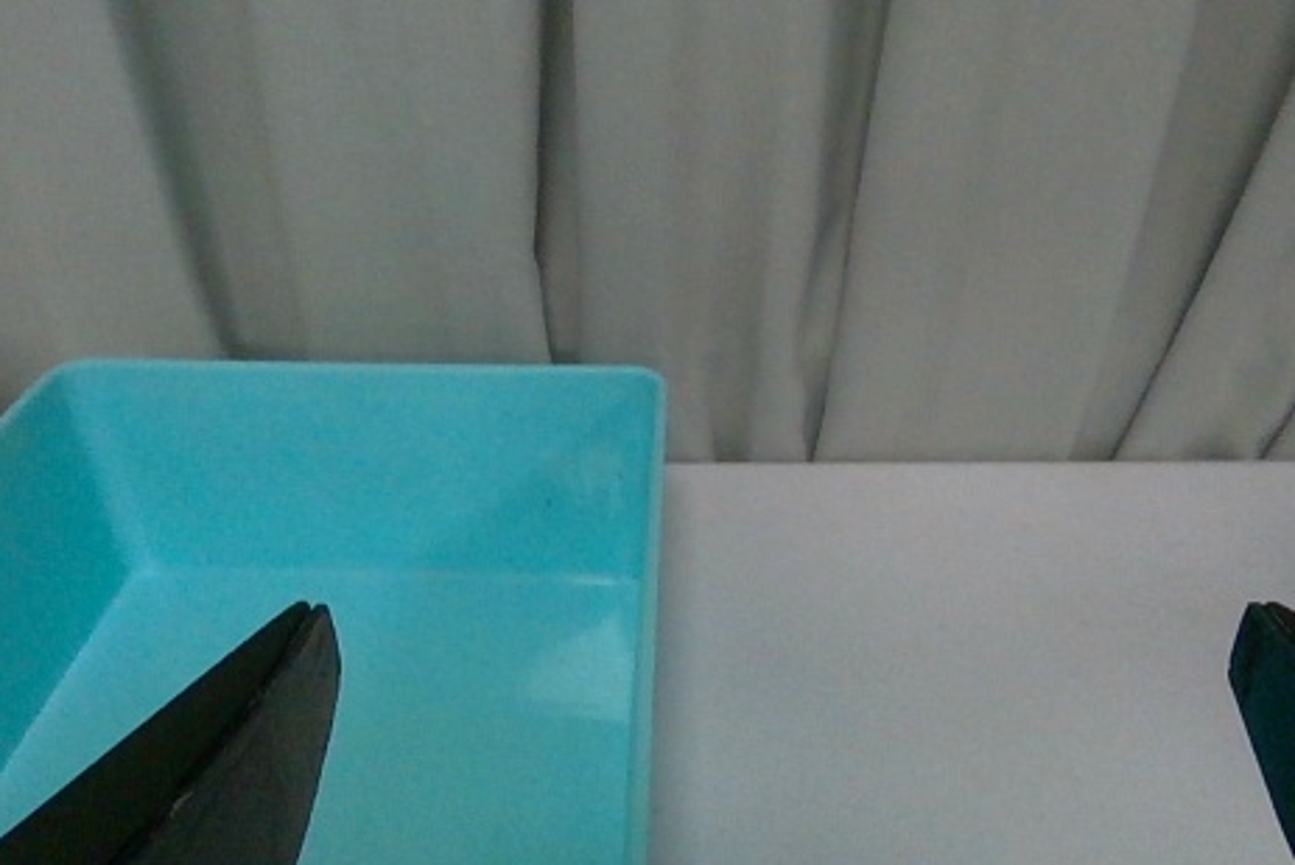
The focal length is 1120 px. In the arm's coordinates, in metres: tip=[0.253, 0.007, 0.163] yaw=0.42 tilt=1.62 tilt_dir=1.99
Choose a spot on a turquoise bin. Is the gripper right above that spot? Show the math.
Turquoise bin: at (149, 508)
Spot straight below the gripper: below the image
Error right in the image ~ -0.222 m
Error up in the image ~ 0.310 m
Image right, in the arm's axes = (cos(yaw), sin(yaw)) = (cos(0.42), sin(0.42)) = (0.913, 0.408)
Image up, in the arm's axes = (-sin(yaw), cos(yaw)) = (-0.408, 0.913)
Move = error right * image right + error up * image up = -0.222 * (0.913, 0.408) + 0.310 * (-0.408, 0.913) = (-0.329, 0.192) m
Goal = tip + move = (0.253, 0.007) + (-0.329, 0.192) = (-0.076, 0.199) m
Distance to move = sqrt((-0.329)**2 + 0.192**2) = 0.381 m
Lined up (within 0.02 m)? 0.381 >= 0.02, so no
